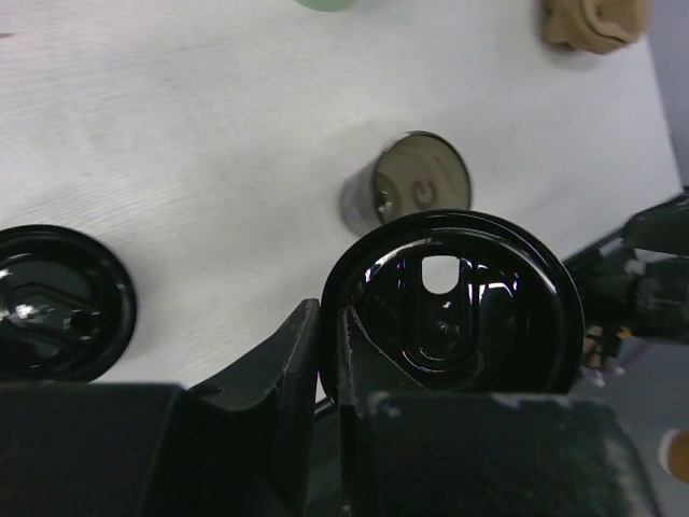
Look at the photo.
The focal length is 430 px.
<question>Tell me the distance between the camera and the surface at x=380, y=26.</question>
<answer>40.2 cm</answer>
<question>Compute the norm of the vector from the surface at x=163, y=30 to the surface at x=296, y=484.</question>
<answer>35.9 cm</answer>
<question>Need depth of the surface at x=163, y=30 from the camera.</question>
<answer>32.5 cm</answer>
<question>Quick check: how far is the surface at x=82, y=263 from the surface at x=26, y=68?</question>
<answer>16.0 cm</answer>
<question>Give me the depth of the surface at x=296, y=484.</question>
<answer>7.2 cm</answer>
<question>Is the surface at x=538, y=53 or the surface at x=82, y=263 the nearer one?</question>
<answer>the surface at x=82, y=263</answer>
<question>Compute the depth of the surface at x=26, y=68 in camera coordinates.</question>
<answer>28.9 cm</answer>
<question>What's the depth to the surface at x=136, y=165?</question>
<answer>31.8 cm</answer>
